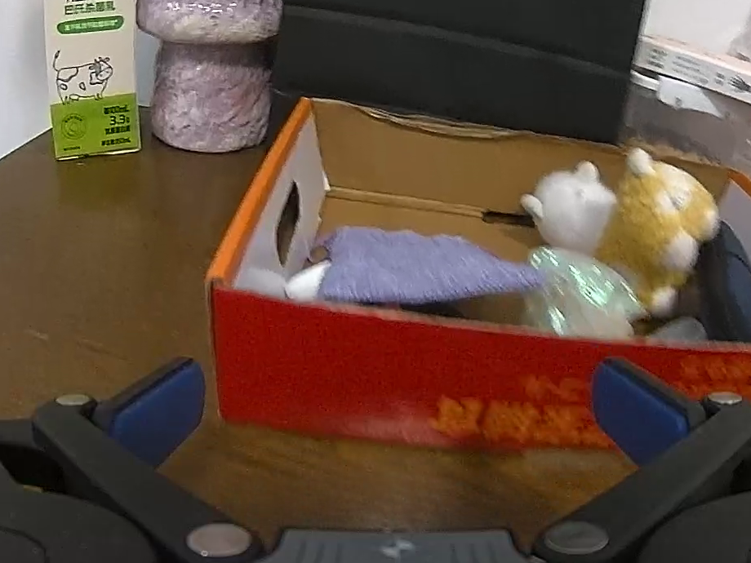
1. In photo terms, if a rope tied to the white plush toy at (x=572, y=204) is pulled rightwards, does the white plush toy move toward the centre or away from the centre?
away from the centre
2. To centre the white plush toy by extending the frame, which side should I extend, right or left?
right
